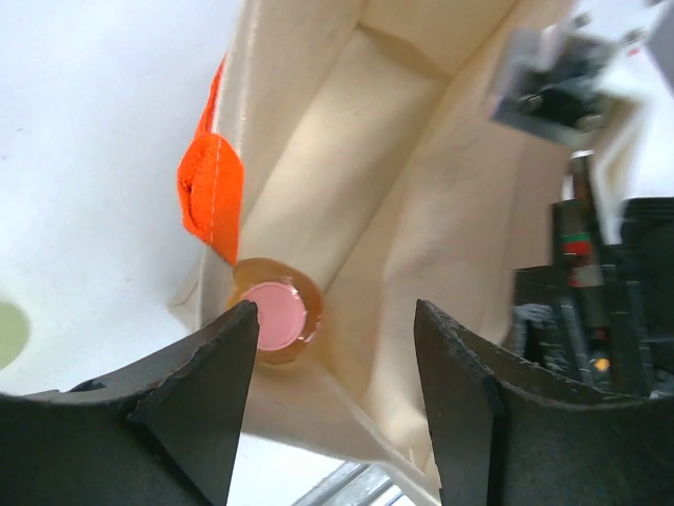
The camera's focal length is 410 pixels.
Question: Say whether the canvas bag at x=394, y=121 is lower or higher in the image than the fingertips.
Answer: In the image, the canvas bag at x=394, y=121 appears higher than the fingertips.

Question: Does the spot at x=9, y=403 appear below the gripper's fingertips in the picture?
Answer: Yes.

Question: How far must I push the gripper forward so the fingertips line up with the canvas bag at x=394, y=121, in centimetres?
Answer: 30.3 centimetres from the fingertips.

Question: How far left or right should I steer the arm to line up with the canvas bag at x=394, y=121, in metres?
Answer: It's 0.055 metres right.

